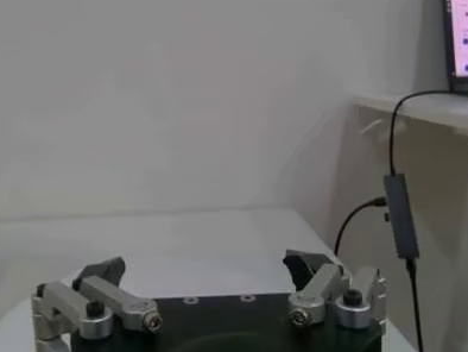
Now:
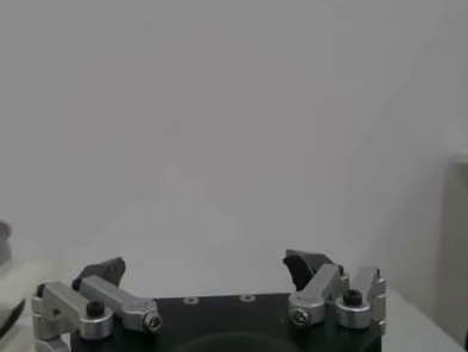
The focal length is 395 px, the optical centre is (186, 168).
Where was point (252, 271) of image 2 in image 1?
[175, 188]
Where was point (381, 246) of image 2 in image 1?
[286, 172]
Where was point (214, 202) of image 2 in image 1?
[144, 126]
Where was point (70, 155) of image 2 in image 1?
[11, 74]
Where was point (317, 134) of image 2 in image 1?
[238, 70]
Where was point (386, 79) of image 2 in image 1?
[300, 24]
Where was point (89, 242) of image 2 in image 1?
[29, 156]
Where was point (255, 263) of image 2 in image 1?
[178, 181]
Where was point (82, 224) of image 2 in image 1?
[23, 139]
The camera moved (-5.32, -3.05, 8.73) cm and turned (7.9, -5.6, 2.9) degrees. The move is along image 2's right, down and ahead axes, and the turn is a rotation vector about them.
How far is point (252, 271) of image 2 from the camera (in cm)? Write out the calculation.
Same point in image 1: (175, 188)
Lens distortion: small
Without the rotation = (175, 188) rotated by (-7.9, 5.6, -2.9) degrees = (216, 243)
Shift in x = 216 - 252 = -36 px
Pixels from centre = 216 - 186 = 30 px
Depth = (focal length * move right - pixels from centre * move ahead) / shift = (395 * (-5.32) - 30 * 8.73) / (-36) = (-2101.4 - 261.9) / (-36) = -2363.3 / (-36) = 65.6 cm
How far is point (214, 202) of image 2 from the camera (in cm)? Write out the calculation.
Same point in image 1: (144, 126)
Lens distortion: small
Without the rotation = (144, 126) rotated by (-7.9, 5.6, -2.9) degrees = (182, 182)
Shift in x = 182 - 214 = -32 px
Pixels from centre = 182 - 186 = -4 px
Depth = (focal length * move right - pixels from centre * move ahead) / shift = (395 * (-5.32) - (-4) * 8.73) / (-32) = (-2101.4 - (-34.92)) / (-32) = -2066.48 / (-32) = 64.6 cm
